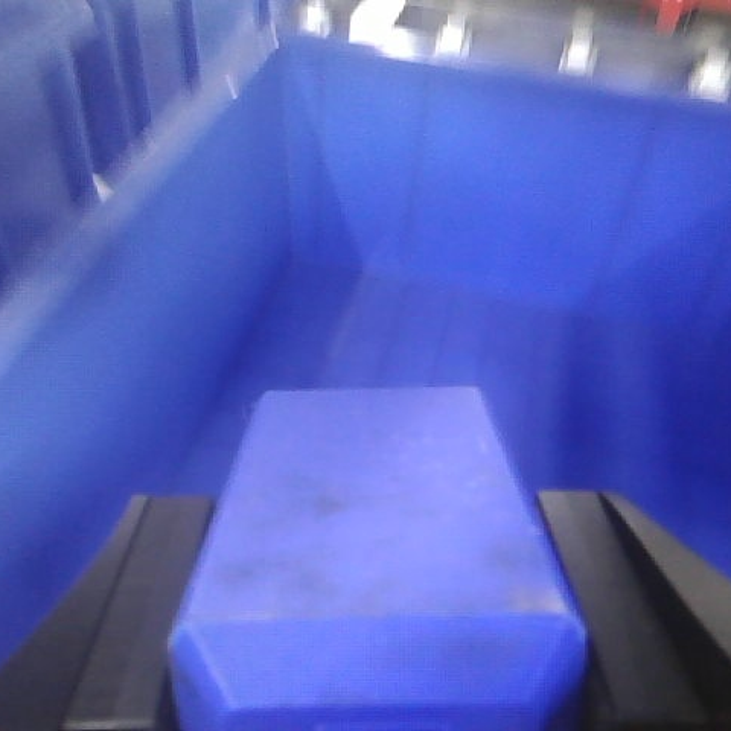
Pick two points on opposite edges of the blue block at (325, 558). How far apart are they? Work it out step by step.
Actual size ≈ 4.0 cm
Edge pixels: (201, 558), (555, 558)
Size in pixels = 555 - 201 = 354 px
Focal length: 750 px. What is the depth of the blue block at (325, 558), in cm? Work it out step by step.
Distance = focal length × actual size / size in pixels = 750 × 4.0 / 354 = 8.5 cm
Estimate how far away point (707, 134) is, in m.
0.438
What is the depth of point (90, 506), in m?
0.327
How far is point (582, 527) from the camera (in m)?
0.100
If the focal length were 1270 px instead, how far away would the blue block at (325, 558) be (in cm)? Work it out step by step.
Distance = focal length × actual size / size in pixels = 1270 × 4.0 / 354 = 14.4 cm
